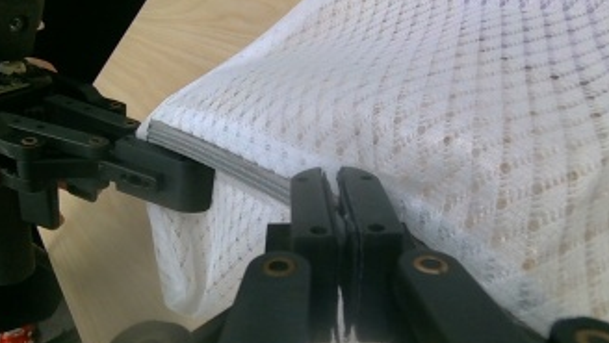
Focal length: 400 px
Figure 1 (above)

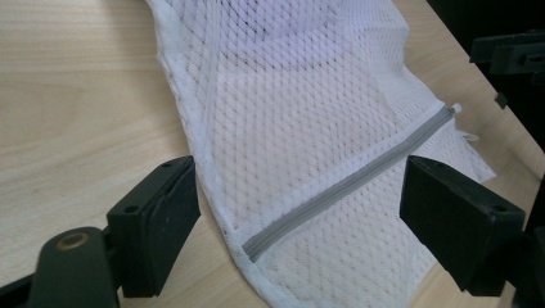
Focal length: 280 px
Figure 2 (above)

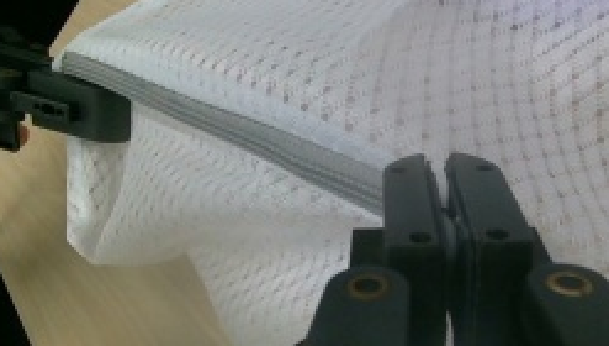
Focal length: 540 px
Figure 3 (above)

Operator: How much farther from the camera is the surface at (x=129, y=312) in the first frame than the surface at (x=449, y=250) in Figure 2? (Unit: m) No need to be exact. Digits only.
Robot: 0.16
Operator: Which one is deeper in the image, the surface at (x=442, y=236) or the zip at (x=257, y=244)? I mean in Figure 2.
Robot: zip at (x=257, y=244)
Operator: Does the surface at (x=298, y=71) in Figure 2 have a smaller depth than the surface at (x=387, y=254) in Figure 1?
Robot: No
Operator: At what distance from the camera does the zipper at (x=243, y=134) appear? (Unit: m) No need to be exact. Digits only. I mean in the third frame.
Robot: 0.15
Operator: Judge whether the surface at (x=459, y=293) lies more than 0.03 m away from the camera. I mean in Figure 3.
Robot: Yes
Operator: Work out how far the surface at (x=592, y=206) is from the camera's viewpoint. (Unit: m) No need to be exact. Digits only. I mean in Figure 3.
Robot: 0.12
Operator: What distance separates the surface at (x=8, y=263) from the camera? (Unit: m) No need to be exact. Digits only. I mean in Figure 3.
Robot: 0.38
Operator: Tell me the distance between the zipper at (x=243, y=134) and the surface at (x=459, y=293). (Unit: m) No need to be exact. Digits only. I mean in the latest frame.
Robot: 0.08
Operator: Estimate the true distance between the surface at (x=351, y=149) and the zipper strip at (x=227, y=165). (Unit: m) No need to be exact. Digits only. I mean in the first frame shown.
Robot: 0.04
